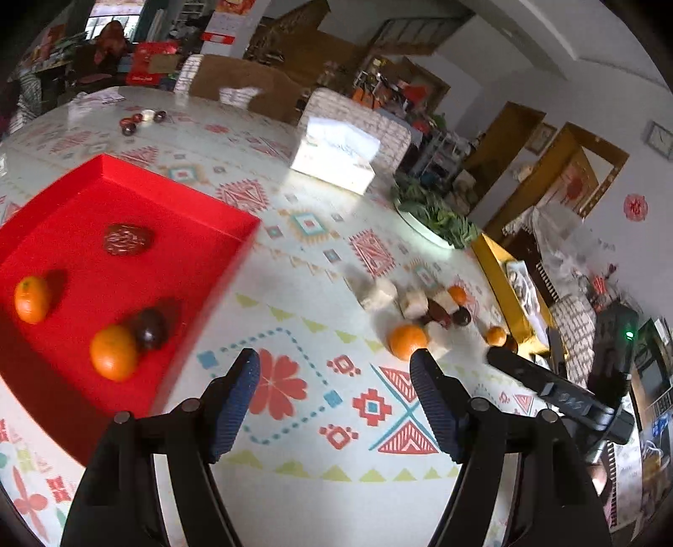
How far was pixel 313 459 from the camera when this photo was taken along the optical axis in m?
0.14

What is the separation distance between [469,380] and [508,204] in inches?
111.81

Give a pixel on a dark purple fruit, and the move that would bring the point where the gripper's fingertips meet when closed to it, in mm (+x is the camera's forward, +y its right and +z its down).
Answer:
(150, 328), offset (-5, -111, -8)

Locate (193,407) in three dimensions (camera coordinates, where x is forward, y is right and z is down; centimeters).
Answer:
(6.8, -4.6, 4.0)

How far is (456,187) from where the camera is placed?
3271 millimetres

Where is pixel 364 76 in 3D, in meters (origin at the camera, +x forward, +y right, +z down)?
(2.068, 0.298, -2.176)

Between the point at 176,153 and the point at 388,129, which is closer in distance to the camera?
the point at 176,153

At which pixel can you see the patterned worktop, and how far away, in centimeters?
(319,319), 22.7 centimeters

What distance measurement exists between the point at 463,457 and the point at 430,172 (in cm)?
409.0

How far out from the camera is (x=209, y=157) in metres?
0.32

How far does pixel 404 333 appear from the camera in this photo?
22.7 centimetres

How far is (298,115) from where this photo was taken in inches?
29.90

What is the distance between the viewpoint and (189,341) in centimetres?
13.9

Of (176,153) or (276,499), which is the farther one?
(176,153)

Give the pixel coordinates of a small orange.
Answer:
(31,298)

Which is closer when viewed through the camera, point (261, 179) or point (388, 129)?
point (261, 179)

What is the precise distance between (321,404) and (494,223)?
2.99 meters

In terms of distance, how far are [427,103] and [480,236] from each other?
445.1 cm

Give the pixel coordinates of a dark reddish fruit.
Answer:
(128, 238)

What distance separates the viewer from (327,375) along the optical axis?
19.4 centimetres

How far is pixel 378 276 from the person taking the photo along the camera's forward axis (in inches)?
12.20

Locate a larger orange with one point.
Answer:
[113, 352]
